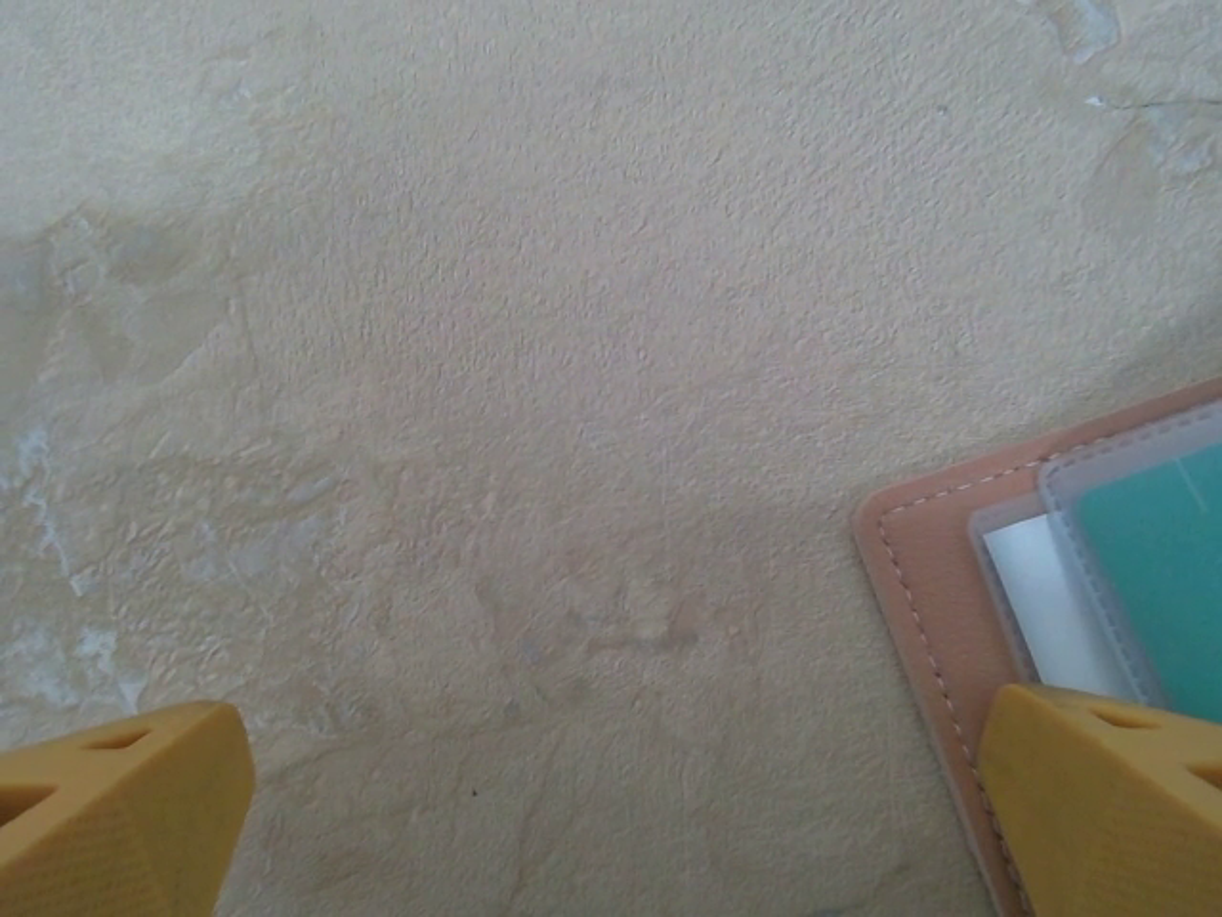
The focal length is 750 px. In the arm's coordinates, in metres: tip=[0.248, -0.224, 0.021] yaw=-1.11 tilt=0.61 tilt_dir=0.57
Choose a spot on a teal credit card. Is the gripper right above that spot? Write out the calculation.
Teal credit card: pixel (1152, 524)
Where the gripper would land: (613, 713)
Gap right in the picture ≈ 0.068 m
Gap up in the picture ≈ 0.025 m
Picture right, in the arm's axes = (cos(yaw), sin(yaw)) = (cos(-1.11), sin(-1.11)) = (0.445, -0.896)
Picture up, in the arm's axes = (-sin(yaw), cos(yaw)) = (0.896, 0.445)
Move = gap right · picture right + gap up · picture up = 0.068 · (0.445, -0.896) + 0.025 · (0.896, 0.445) = (0.053, -0.050) m
Target = tip + move = (0.248, -0.224) + (0.053, -0.050) = (0.301, -0.274) m
Length of the move = √(0.053² + (-0.050)²) = 0.073 m
Lined up (within 0.02 m)? 0.073 ≥ 0.02, so no
